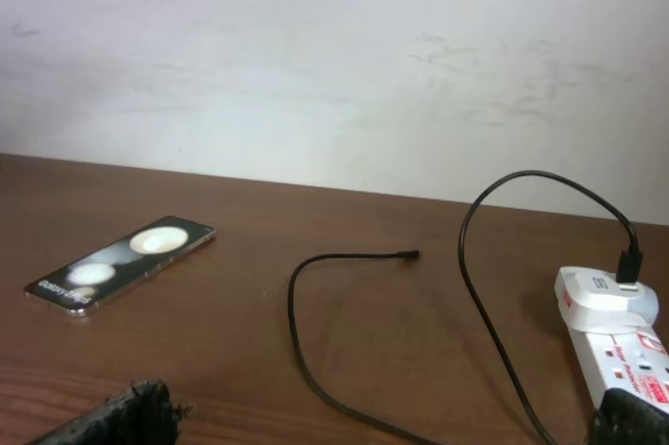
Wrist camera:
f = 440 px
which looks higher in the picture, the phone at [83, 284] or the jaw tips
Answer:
The phone at [83, 284].
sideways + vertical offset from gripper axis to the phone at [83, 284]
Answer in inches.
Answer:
Left: 10.8 inches and down: 4.9 inches.
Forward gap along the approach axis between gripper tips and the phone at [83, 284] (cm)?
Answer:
Around 26.9 centimeters.
